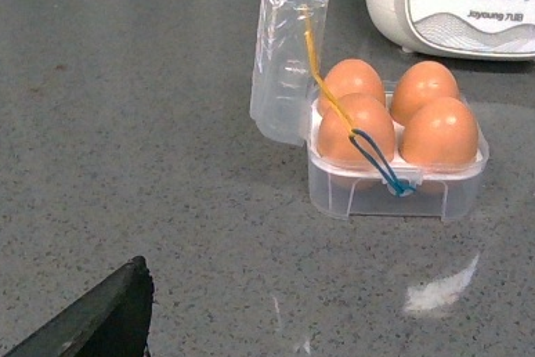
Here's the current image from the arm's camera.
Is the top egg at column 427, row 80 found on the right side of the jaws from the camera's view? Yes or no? Yes
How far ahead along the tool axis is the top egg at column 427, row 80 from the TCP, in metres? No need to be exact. Roughly 0.23 metres
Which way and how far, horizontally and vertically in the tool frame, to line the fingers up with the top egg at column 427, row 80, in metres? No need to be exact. Right: 0.05 metres, down: 0.05 metres
